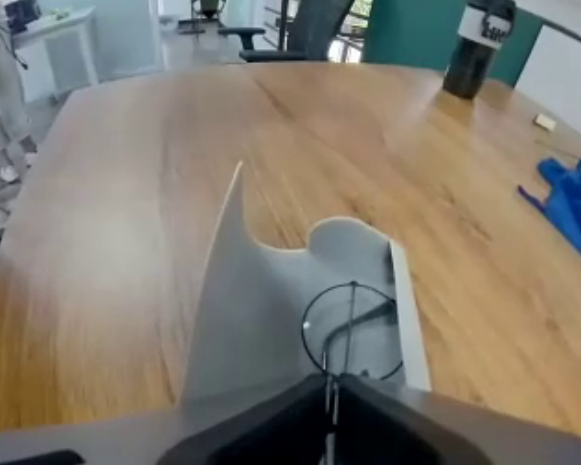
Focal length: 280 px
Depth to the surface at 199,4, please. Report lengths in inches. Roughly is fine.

Roughly 144 inches from the viewpoint.

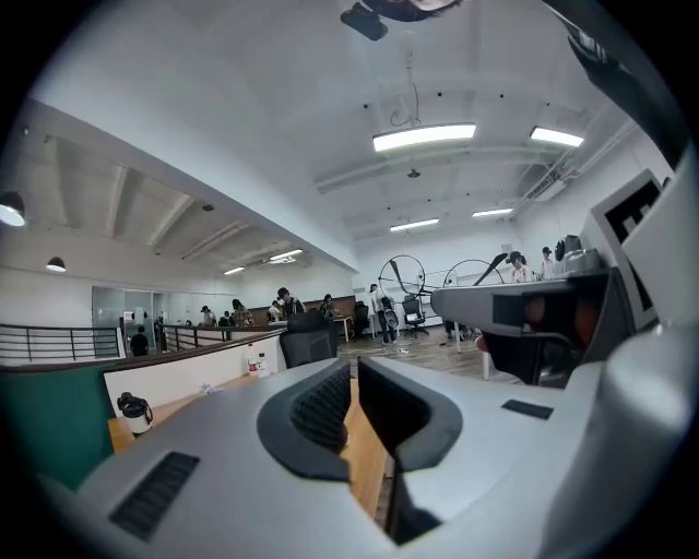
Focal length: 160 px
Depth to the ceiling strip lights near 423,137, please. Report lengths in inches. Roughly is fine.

Roughly 52 inches from the viewpoint.

